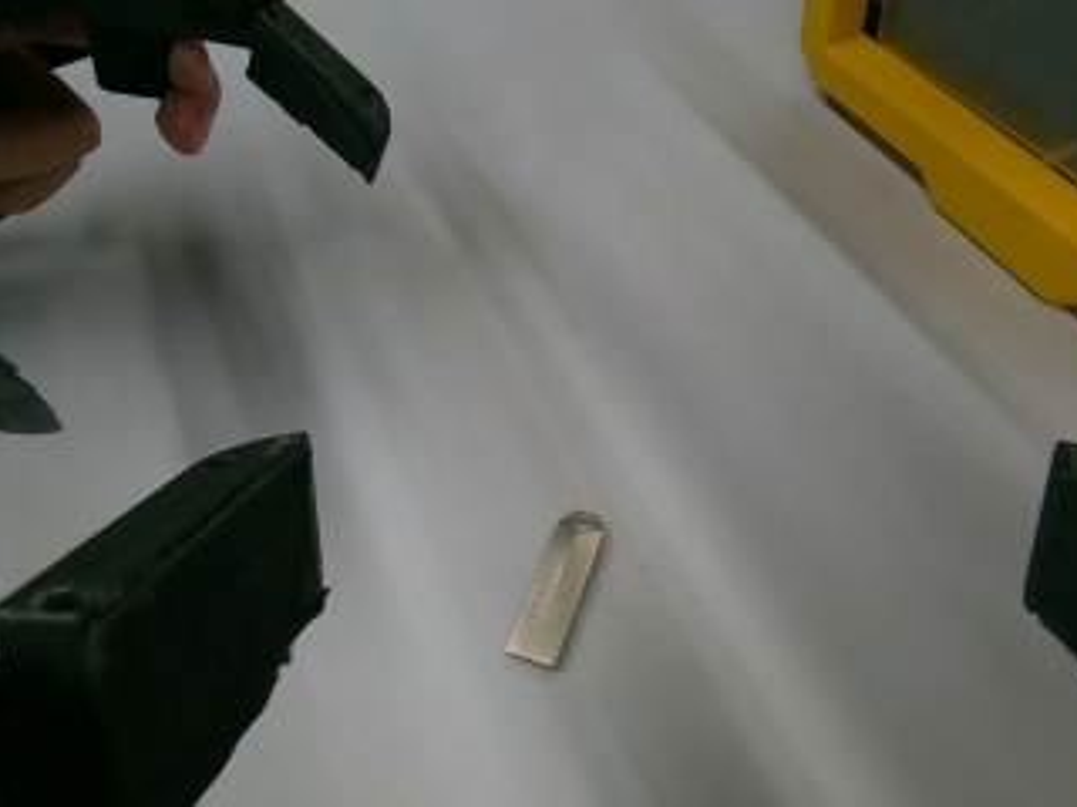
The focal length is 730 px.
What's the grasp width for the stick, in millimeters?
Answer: Approximately 15 millimetres.
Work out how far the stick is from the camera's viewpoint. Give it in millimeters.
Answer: Approximately 178 millimetres.
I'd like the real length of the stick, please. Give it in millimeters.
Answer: Approximately 38 millimetres.
